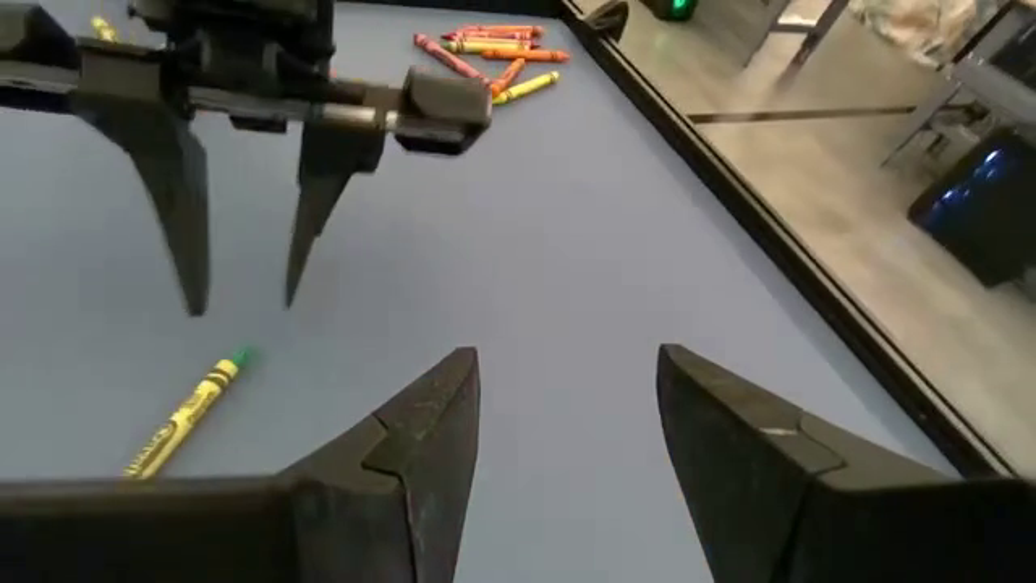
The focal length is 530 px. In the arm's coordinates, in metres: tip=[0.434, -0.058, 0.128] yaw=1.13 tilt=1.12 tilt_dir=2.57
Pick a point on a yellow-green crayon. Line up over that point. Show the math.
Yellow-green crayon: pixel (185, 418)
Going straight down, the gripper lands at: (458, 563)
Offset right in the picture ~ -0.114 m
Offset up in the picture ~ 0.042 m
Picture right, in the arm's axes = (cos(yaw), sin(yaw)) = (cos(1.13), sin(1.13)) = (0.427, 0.904)
Picture up, in the arm's axes = (-sin(yaw), cos(yaw)) = (-0.904, 0.427)
Move = offset right * picture right + offset up * picture up = -0.114 * (0.427, 0.904) + 0.042 * (-0.904, 0.427) = (-0.087, -0.085) m
Goal = tip + move = (0.434, -0.058) + (-0.087, -0.085) = (0.347, -0.143) m
Distance to move = sqrt((-0.087)**2 + (-0.085)**2) = 0.122 m
Already lined up (within 0.02 m)? 0.122 >= 0.02, so no
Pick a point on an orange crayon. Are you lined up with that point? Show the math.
Orange crayon: pixel (497, 54)
Going straight down, the gripper lands at: (458, 563)
Offset right in the picture ~ -0.001 m
Offset up in the picture ~ 0.407 m
Picture right, in the arm's axes = (cos(yaw), sin(yaw)) = (cos(1.13), sin(1.13)) = (0.427, 0.904)
Picture up, in the arm's axes = (-sin(yaw), cos(yaw)) = (-0.904, 0.427)
Move = offset right * picture right + offset up * picture up = -0.001 * (0.427, 0.904) + 0.407 * (-0.904, 0.427) = (-0.368, 0.173) m
Goal = tip + move = (0.434, -0.058) + (-0.368, 0.173) = (0.066, 0.115) m
Distance to move = sqrt((-0.368)**2 + 0.173**2) = 0.407 m
Lined up (within 0.02 m)? 0.407 >= 0.02, so no
